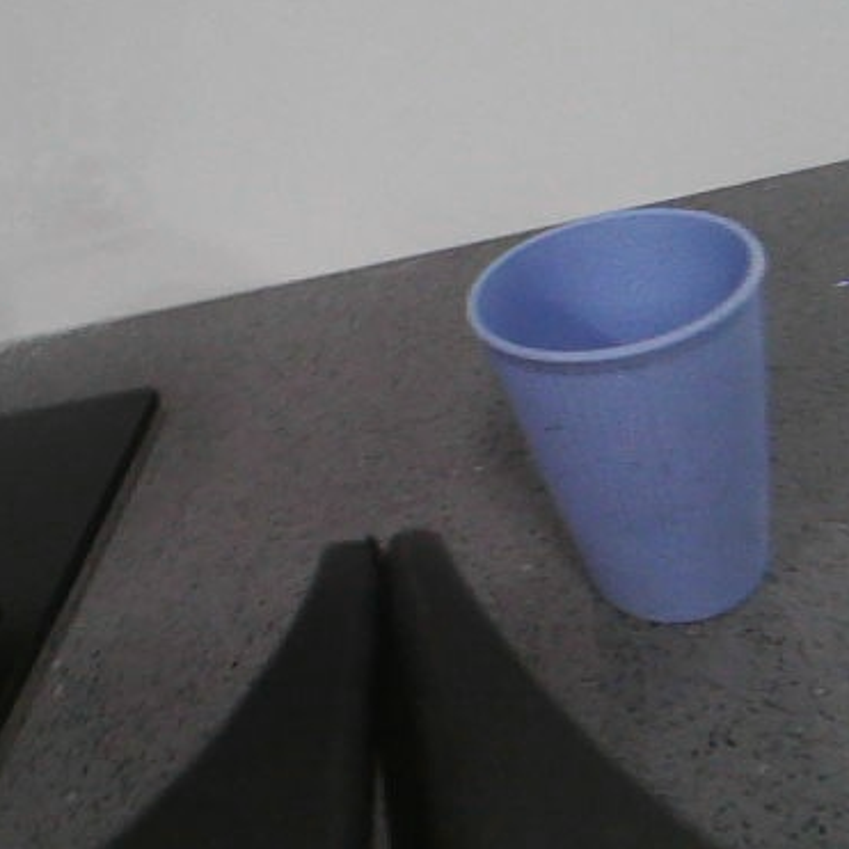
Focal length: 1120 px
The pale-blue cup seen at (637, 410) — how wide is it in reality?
About 6.8 cm, judging by the image.
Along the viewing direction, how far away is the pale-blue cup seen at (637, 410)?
Close to 28.5 cm.
